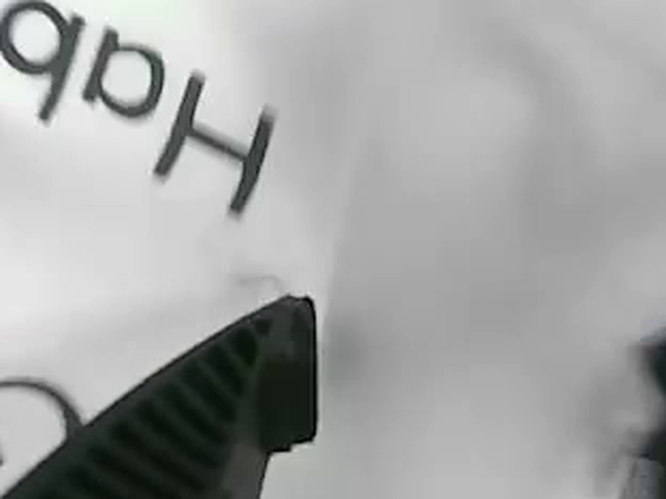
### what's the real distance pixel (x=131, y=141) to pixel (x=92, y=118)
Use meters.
Around 0.008 meters.

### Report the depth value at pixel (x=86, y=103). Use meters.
Around 0.169 meters.

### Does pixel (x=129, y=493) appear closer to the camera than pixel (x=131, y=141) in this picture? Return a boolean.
True

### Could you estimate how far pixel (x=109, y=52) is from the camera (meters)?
Around 0.167 meters.

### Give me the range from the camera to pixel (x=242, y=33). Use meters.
Around 0.166 meters.

